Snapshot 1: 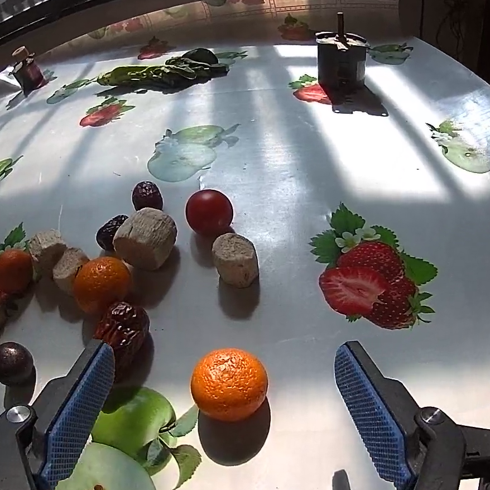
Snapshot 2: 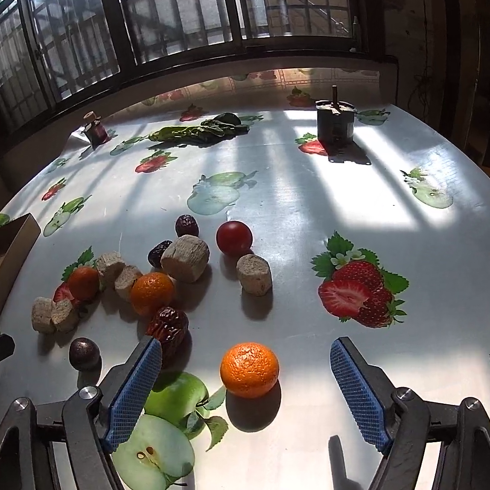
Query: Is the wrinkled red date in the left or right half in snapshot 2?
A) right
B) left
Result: B
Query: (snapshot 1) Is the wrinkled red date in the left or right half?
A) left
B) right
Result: A
